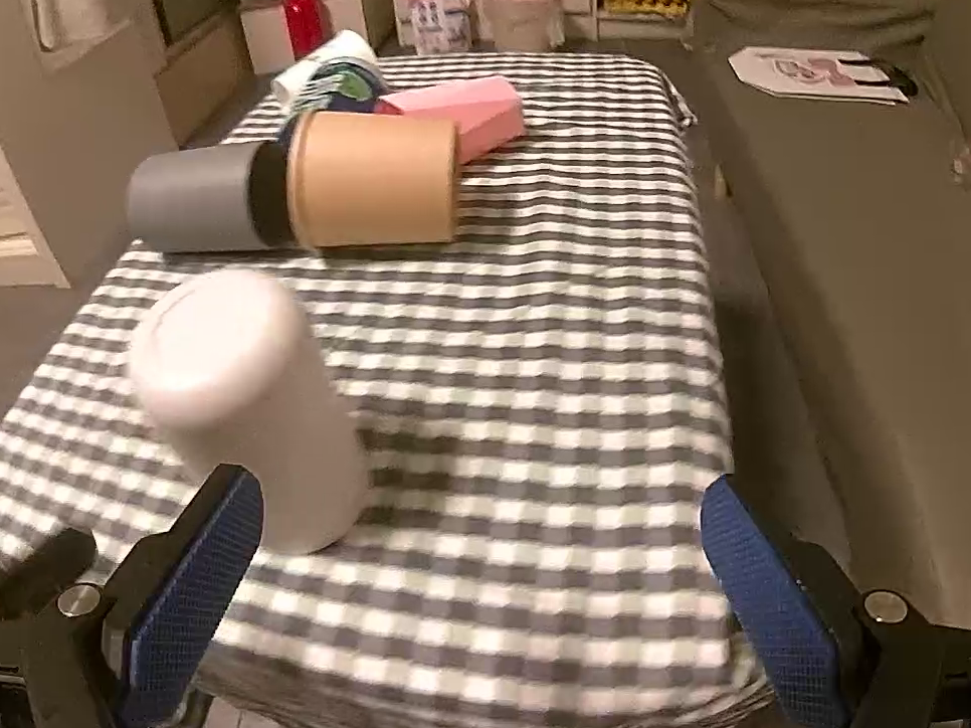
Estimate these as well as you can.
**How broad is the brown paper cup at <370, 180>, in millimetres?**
92 millimetres

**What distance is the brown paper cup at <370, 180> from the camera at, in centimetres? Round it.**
33 centimetres

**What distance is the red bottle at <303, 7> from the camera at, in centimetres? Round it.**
181 centimetres

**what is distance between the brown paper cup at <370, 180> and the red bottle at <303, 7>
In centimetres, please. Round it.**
182 centimetres

